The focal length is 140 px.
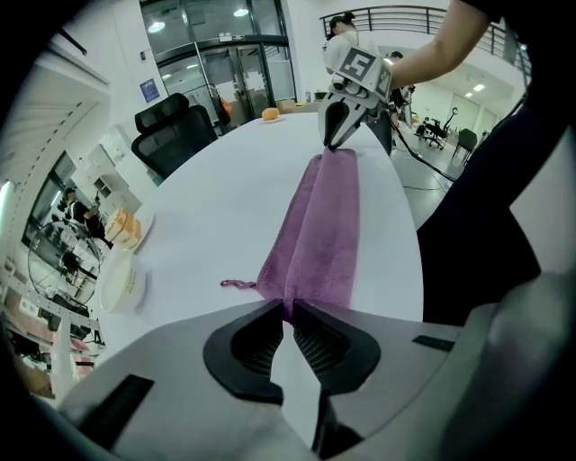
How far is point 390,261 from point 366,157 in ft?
0.839

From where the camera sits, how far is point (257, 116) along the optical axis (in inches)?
123.50

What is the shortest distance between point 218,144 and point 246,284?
0.620 metres

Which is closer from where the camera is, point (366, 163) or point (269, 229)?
point (269, 229)

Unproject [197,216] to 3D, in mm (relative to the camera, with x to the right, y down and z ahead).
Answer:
(-165, -24, 219)

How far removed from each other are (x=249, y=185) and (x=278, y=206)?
0.089 meters

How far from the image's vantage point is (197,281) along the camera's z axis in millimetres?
146

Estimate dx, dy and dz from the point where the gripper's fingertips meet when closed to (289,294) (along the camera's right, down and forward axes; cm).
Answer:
(-0.7, 0.9, 1.3)

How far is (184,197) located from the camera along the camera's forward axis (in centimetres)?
27.1

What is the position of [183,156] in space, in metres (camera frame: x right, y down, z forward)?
(-0.656, -0.462, 0.659)

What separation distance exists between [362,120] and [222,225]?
308mm

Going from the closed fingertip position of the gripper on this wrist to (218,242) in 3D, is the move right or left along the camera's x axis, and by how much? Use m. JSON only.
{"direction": "left", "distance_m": 0.106}

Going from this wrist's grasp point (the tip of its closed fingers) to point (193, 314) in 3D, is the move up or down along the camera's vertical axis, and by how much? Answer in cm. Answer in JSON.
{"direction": "down", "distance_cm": 4.4}

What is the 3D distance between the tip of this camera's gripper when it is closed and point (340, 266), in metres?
0.059

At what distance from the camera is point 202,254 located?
0.168 meters

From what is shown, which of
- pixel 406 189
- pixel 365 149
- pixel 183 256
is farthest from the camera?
pixel 406 189

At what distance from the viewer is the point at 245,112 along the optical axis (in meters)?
2.883

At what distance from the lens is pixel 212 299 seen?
0.430ft

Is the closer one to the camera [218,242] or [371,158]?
[218,242]

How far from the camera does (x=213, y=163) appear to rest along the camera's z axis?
14.19 inches

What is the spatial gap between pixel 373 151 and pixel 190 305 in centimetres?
46.8

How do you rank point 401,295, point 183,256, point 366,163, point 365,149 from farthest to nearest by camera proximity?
point 365,149
point 366,163
point 183,256
point 401,295

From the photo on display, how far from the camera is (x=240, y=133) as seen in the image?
535mm

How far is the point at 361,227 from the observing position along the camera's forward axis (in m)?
0.162

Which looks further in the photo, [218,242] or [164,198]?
[164,198]

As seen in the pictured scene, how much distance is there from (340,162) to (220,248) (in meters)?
0.254

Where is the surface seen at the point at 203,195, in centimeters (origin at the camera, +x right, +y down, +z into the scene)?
(-17.9, -7.2, 25.6)
